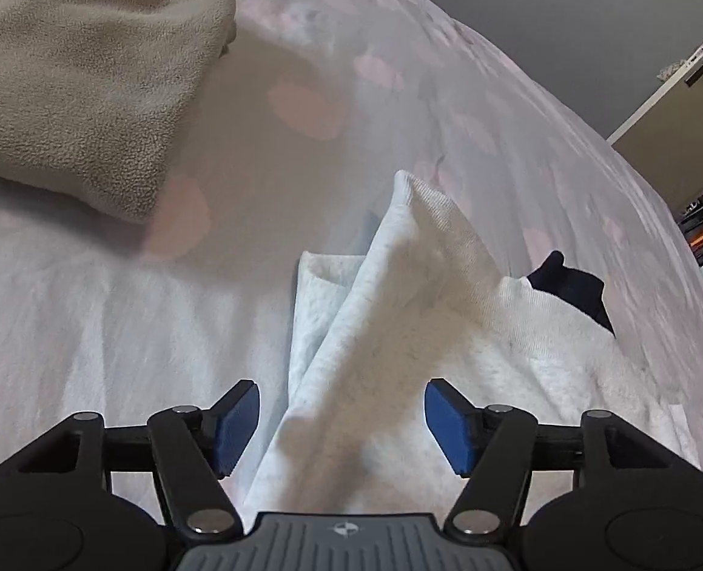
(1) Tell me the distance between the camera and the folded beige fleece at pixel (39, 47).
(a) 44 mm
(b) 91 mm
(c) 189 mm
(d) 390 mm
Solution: (c) 189 mm
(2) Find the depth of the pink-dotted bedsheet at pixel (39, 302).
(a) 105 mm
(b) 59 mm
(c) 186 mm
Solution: (c) 186 mm
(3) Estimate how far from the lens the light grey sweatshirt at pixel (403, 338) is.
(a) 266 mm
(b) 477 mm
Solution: (a) 266 mm
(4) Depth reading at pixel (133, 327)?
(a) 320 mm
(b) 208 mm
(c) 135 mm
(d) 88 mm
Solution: (b) 208 mm
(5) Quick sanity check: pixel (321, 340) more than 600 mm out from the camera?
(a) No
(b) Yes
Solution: (a) No
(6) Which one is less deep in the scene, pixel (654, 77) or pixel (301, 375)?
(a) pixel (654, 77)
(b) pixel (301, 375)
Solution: (b) pixel (301, 375)
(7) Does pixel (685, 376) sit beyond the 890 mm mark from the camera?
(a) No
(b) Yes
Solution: (a) No
